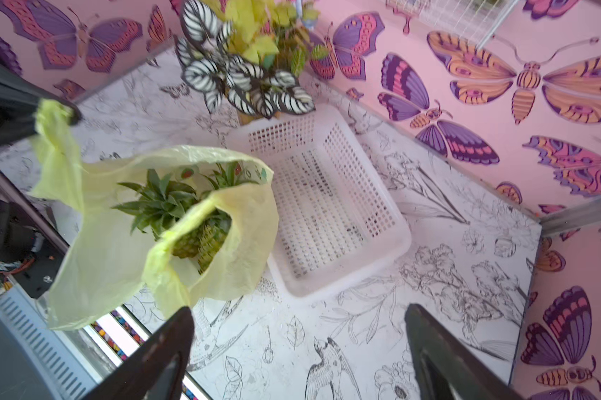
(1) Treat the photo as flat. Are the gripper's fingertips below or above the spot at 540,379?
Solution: Above
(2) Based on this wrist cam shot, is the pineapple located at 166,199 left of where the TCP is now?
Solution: Yes
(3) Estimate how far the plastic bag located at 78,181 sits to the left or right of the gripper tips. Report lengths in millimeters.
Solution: 207 mm to the left
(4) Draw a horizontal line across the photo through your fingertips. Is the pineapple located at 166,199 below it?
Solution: No
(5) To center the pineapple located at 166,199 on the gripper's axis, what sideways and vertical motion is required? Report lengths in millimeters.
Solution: 189 mm to the left, 81 mm down
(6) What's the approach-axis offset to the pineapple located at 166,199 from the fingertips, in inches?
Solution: 9.0 in
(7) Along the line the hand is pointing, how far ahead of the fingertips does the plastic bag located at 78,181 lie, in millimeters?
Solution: 136 mm
